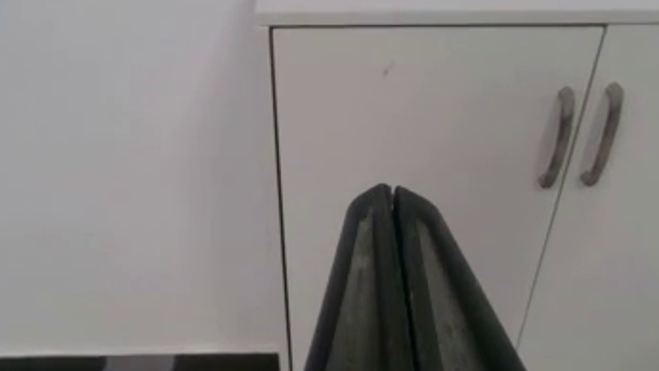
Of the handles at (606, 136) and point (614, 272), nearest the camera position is the handles at (606, 136).
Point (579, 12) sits 16.7 in from the camera.
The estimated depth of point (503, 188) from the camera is 20.0 in.
